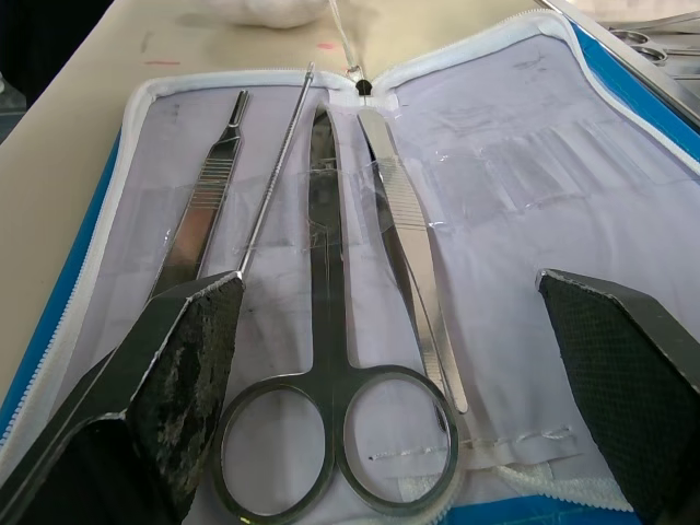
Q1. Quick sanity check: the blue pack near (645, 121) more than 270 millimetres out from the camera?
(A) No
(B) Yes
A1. A

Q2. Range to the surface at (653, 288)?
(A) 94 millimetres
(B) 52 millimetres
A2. A

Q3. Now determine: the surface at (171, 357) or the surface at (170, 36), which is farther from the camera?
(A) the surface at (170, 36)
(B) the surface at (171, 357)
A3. A

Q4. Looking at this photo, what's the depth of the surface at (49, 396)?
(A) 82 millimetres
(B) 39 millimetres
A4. A

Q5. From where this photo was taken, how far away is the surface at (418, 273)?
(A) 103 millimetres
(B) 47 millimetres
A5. A

